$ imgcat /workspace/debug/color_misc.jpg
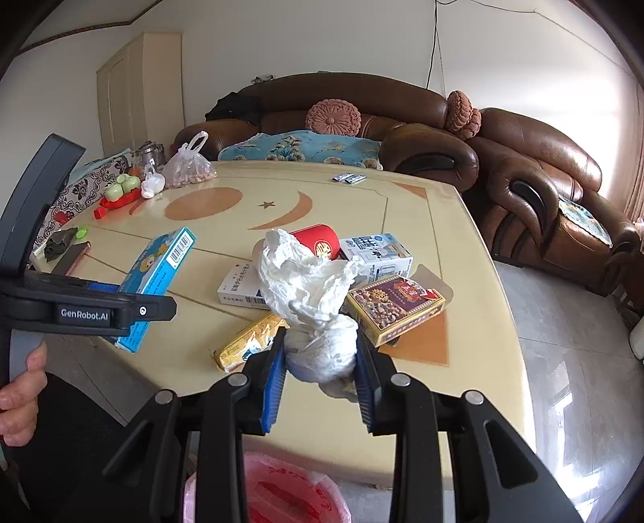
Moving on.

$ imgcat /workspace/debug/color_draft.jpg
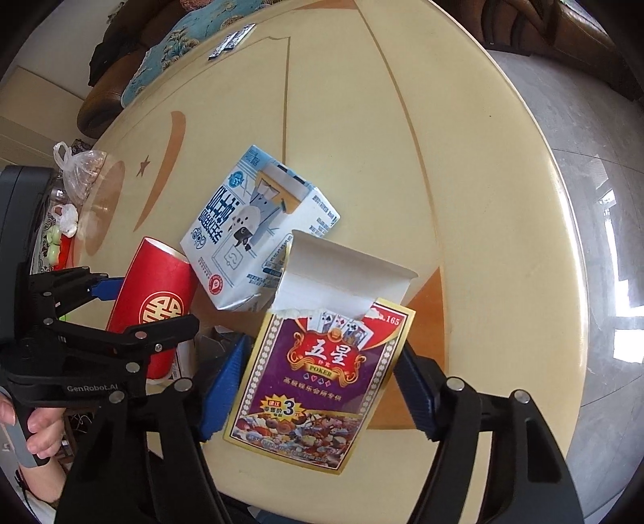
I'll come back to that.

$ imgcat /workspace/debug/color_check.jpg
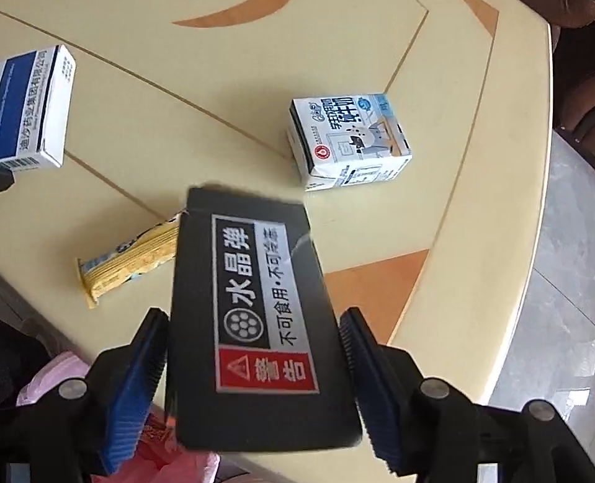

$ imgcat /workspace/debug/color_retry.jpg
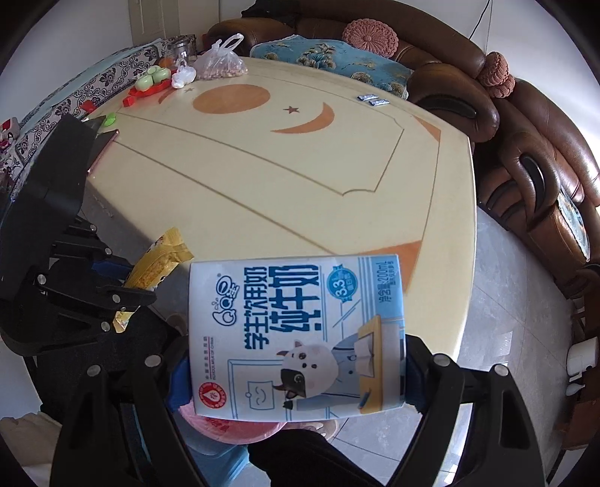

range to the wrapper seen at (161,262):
6in
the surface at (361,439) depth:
21in
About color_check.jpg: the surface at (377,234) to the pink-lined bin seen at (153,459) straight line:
22in
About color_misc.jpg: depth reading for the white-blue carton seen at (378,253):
12in
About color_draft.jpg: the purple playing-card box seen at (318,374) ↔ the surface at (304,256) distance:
2in
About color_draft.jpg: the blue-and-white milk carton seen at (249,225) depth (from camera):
5in
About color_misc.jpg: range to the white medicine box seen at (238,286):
11in
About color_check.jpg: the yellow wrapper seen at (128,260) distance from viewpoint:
9in
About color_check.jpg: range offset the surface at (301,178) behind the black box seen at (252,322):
8in
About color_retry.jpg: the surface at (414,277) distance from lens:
11in
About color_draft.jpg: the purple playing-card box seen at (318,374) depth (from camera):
4in
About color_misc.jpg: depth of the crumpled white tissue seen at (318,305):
5in
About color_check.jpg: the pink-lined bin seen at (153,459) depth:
22in
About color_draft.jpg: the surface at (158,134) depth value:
11in
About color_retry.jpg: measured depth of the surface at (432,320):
10in
